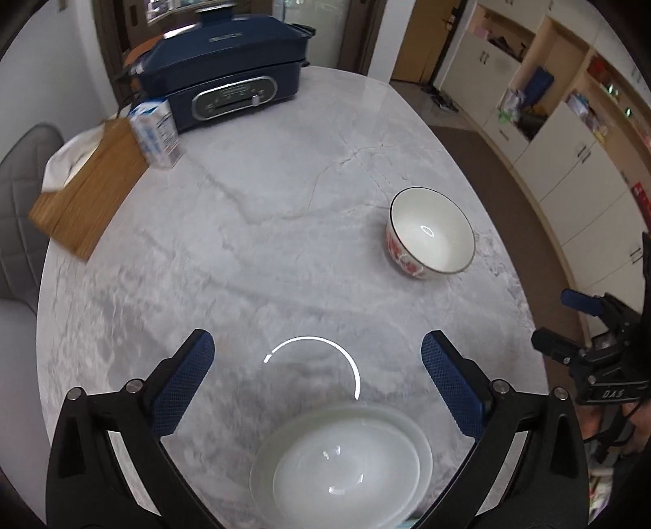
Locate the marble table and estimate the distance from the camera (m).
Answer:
[265,204], 0.322 m

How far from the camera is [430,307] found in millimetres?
284

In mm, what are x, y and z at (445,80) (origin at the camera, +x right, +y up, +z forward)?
(1520, 2151, 2144)

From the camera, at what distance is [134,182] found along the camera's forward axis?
0.30 meters

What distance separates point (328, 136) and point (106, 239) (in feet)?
1.31

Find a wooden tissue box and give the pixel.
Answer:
(90, 191)

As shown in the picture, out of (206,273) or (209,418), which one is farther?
(206,273)

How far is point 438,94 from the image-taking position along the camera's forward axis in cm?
223.1

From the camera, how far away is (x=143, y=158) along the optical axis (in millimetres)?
301

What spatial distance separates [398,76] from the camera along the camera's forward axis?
2.21 m

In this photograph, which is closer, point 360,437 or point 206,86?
point 360,437

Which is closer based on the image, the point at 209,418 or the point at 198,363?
the point at 198,363

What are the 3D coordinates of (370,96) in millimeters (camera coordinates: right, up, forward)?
(125, 393, 499)

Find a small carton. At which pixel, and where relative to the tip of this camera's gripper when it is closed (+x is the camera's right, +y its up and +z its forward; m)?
(157, 132), offset (-0.226, 0.216, 0.138)

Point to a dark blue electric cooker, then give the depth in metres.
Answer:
(228, 77), 0.306 metres

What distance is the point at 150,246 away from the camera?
0.28 meters

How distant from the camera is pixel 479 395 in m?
0.06

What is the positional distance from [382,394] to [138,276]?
1.048ft

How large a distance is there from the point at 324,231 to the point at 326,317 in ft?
0.35

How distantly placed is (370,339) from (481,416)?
21.1 cm

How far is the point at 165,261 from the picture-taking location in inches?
10.70
